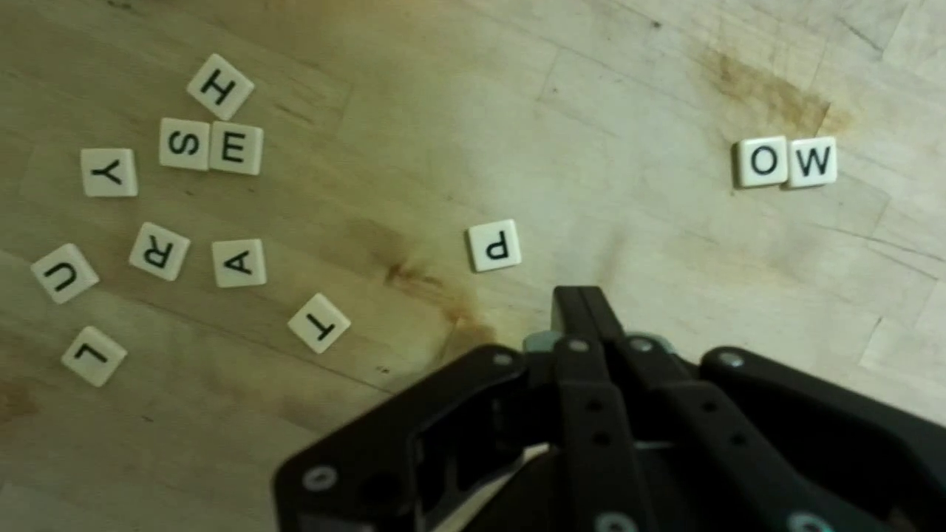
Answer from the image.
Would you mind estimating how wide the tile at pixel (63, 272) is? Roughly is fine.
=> Around 0.02 m
